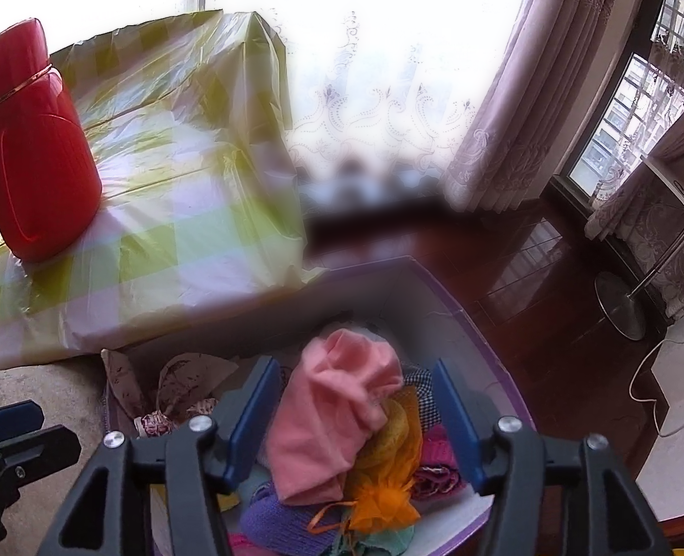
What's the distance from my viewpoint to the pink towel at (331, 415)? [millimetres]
209

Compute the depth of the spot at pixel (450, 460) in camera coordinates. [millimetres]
230

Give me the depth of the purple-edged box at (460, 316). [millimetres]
287

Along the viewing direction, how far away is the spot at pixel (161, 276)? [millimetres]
227

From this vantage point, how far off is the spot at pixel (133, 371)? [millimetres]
230

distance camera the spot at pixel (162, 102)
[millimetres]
405

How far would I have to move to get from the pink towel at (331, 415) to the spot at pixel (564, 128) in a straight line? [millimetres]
1399

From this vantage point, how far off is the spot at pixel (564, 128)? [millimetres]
962

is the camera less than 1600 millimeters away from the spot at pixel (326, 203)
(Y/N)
Y

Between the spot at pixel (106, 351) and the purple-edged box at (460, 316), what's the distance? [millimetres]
312

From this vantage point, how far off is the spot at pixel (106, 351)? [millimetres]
189

